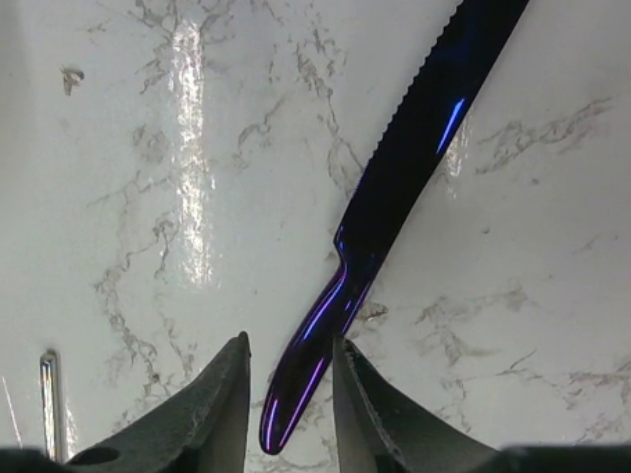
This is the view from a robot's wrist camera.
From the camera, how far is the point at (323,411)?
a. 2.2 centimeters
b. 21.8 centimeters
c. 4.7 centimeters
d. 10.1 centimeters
b. 21.8 centimeters

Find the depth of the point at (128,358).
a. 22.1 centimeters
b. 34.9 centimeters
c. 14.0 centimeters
a. 22.1 centimeters

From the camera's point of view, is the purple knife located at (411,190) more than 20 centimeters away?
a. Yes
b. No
b. No

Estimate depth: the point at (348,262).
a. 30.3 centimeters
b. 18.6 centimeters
b. 18.6 centimeters

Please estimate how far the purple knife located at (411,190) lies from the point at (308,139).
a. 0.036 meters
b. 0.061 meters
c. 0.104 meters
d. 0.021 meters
a. 0.036 meters

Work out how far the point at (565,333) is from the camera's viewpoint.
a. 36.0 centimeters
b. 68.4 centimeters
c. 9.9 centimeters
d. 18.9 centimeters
d. 18.9 centimeters

